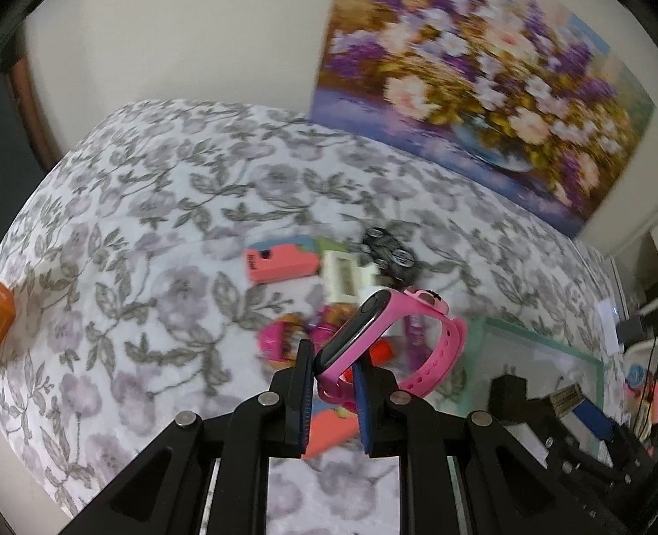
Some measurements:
Q: So how far away from us is the watch at (375, 328) in this picture?
[A] 18.1 centimetres
[B] 9.5 centimetres
[C] 5.0 centimetres
A: [B]
Q: Figure out whether the spot at pixel (278, 425) or the spot at pixel (432, 352) is nearer the camera.
[A] the spot at pixel (432, 352)
[B] the spot at pixel (278, 425)
A: [B]
Q: Report the depth value at the spot at pixel (300, 430).
[A] 1.6 centimetres
[B] 6.5 centimetres
[C] 3.2 centimetres
A: [B]
Q: distance camera the spot at pixel (259, 410)
[A] 4.4 centimetres
[B] 6.8 centimetres
A: [B]
